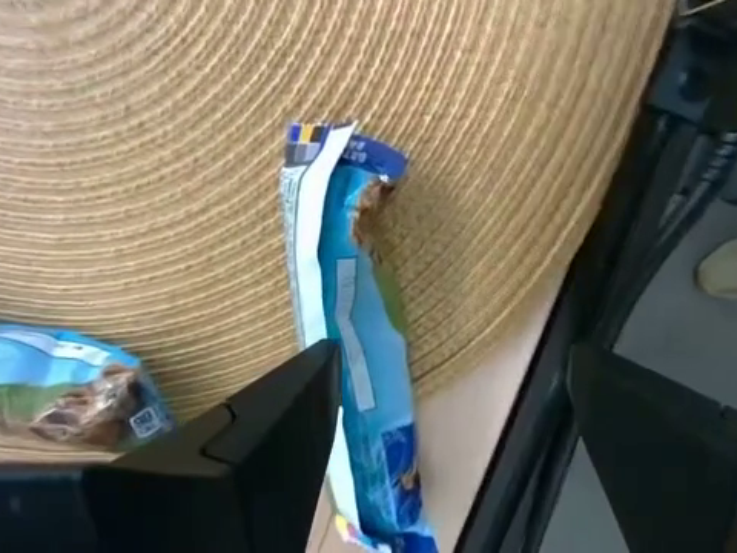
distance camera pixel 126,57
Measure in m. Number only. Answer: 0.152
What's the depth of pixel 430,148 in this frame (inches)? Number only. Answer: 6.0
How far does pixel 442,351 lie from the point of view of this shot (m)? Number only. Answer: 0.166
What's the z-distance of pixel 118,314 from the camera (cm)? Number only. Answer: 17.0
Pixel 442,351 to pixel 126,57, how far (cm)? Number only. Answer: 13.1
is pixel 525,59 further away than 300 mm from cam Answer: nope
